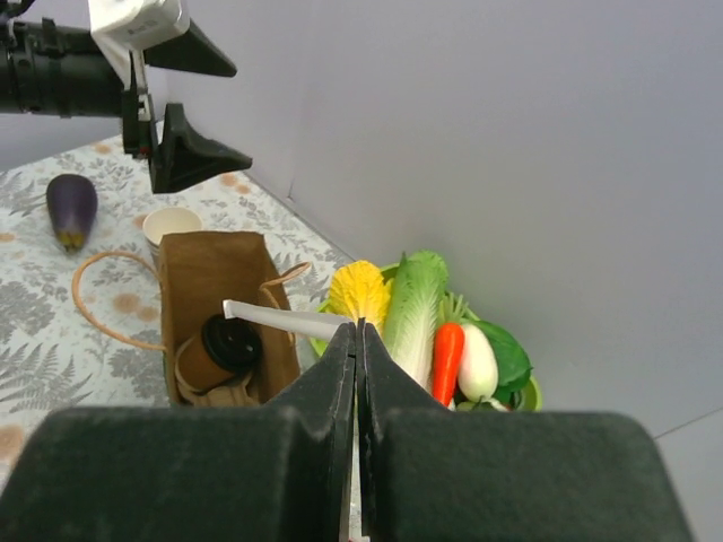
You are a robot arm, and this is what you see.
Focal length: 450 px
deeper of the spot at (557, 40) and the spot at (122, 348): the spot at (122, 348)
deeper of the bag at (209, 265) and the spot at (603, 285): the spot at (603, 285)
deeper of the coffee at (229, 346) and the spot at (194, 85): the spot at (194, 85)
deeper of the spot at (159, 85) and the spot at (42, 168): the spot at (159, 85)
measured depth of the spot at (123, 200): 84.0 centimeters
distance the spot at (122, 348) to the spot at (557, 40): 72.3 centimeters
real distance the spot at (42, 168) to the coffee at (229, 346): 58.5 centimeters
